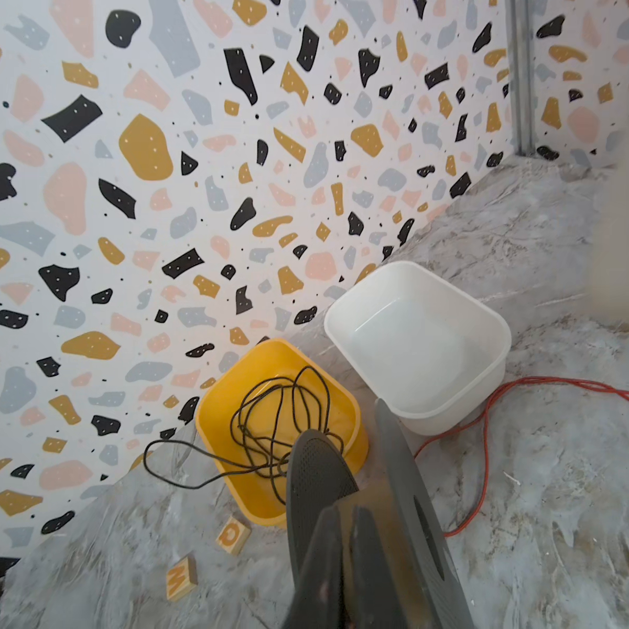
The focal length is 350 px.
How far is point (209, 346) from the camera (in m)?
0.574
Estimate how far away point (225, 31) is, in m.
0.420
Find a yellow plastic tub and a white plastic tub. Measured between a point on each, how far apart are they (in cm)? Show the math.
Yellow plastic tub: pixel (272, 359), depth ≈ 54.7 cm
White plastic tub: pixel (422, 342), depth ≈ 50.2 cm
Gap in the image plane ≈ 22.5 cm
Depth gap = 54.7 − 50.2 = 4.5 cm
Distance = √(gap in the image plane² + depth gap²) = √(22.5² + 4.5²) = 22.9 cm
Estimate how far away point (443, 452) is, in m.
0.397
